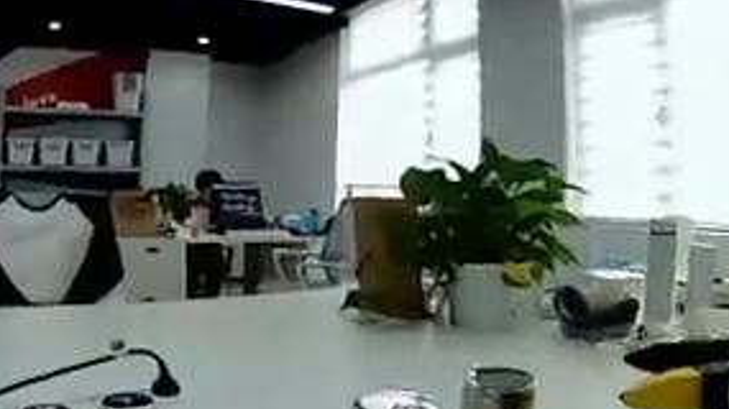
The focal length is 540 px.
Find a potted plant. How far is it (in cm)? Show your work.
Pixel: (492, 216)
Opposite edges: (421, 262), (566, 206)
Apparent size = √((566 − 421)² + (262 − 206)²) = 155 px
Real size ≈ 30.8 cm
Distance = focal length × real size / apparent size = 540 × 30.8 / 155 = 107.3 cm
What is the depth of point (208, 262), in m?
3.719
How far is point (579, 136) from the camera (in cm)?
261.5
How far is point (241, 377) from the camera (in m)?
0.701
